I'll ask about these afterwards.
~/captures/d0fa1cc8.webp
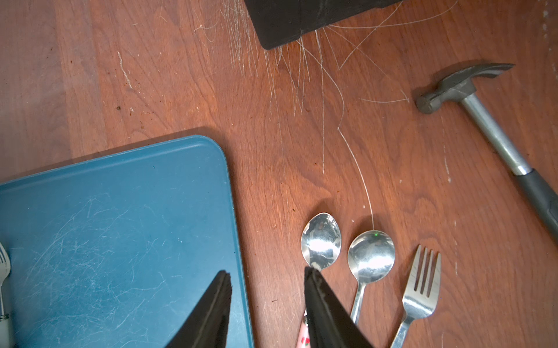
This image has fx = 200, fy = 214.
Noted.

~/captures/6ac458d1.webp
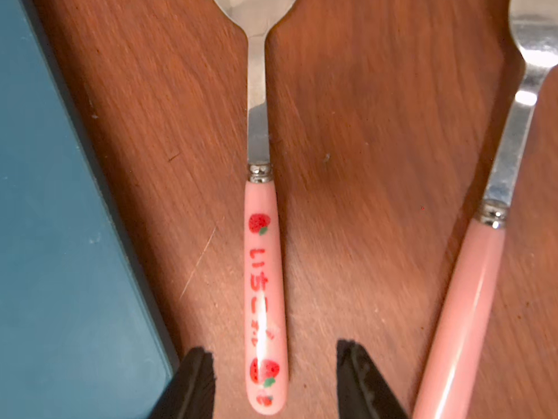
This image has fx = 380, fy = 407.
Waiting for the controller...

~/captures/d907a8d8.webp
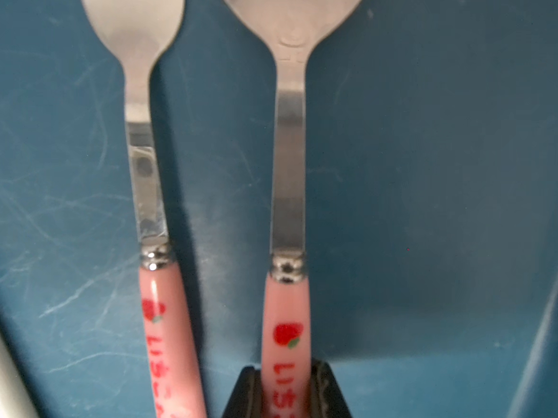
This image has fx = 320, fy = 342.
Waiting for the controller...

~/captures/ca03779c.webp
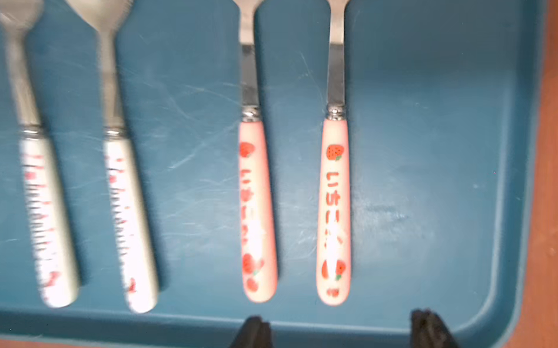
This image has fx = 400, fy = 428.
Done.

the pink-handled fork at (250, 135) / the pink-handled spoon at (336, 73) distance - 4.5 centimeters
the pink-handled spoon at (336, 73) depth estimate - 16.7 centimeters
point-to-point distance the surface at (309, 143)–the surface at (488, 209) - 8.6 centimeters
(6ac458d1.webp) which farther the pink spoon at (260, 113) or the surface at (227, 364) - the surface at (227, 364)
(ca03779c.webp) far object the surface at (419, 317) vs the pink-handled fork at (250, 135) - the pink-handled fork at (250, 135)
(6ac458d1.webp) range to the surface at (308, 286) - 14.0 centimeters
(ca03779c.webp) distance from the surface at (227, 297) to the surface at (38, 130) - 11.7 centimeters
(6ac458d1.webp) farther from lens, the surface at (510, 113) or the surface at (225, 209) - the surface at (225, 209)
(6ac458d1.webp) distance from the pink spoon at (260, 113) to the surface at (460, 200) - 6.9 centimeters
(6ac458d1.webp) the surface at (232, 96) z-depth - 12.6 centimeters
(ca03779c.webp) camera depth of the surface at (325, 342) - 20.8 centimeters
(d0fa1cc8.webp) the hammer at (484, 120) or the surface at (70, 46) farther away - the surface at (70, 46)
